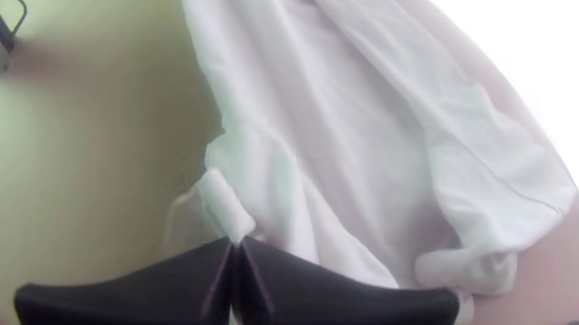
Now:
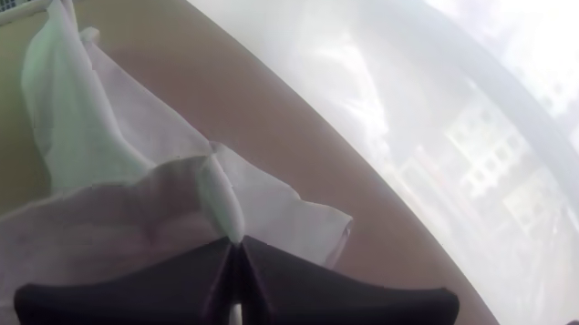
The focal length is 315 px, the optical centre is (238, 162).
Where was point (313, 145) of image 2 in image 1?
[484, 78]
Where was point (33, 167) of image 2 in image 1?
[188, 75]
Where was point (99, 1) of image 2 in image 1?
out of view
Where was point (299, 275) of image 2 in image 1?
on the gripper
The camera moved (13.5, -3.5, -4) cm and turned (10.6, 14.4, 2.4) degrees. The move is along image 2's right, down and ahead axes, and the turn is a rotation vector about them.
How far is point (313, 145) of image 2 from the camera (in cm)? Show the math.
Match in image 1: (484, 78)
Lens distortion: too large to triangulate
Depth by eye ≈ 45.6 cm
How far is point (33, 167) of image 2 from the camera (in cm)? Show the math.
Match in image 1: (188, 75)
Lens distortion: too large to triangulate
Depth by eye ≈ 34.9 cm
